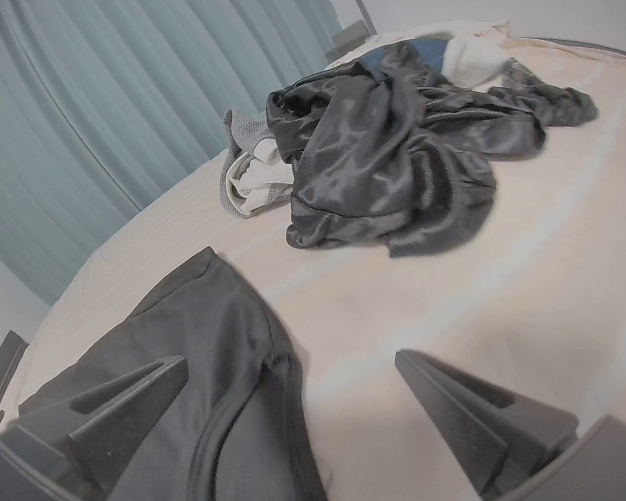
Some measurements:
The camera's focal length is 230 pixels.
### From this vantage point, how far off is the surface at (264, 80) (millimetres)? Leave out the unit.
1099

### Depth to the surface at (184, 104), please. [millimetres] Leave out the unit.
1018

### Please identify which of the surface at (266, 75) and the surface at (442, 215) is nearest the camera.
surface at (442, 215)

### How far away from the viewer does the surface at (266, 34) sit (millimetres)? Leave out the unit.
954

